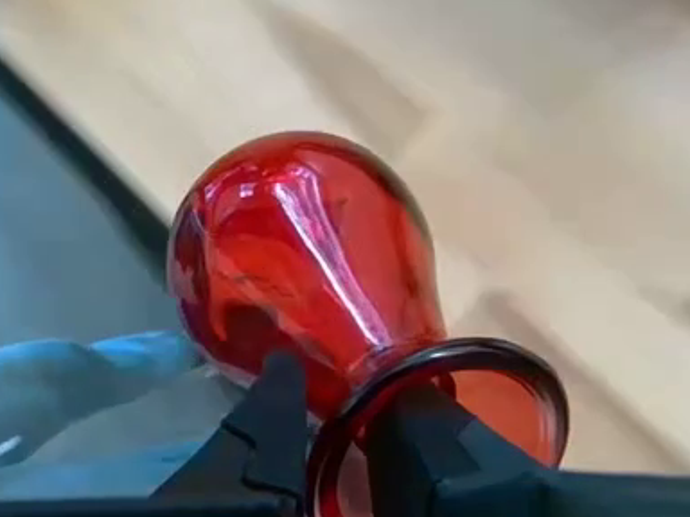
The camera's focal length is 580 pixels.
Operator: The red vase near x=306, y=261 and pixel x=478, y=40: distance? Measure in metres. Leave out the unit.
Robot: 0.175
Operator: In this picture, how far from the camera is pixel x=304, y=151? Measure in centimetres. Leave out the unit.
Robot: 13.3
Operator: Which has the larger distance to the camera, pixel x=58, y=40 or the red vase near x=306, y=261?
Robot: pixel x=58, y=40
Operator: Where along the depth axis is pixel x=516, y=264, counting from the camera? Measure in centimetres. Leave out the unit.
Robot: 26.4
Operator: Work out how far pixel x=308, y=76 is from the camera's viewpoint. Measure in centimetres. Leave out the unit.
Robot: 27.9
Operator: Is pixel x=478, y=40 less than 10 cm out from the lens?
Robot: No.
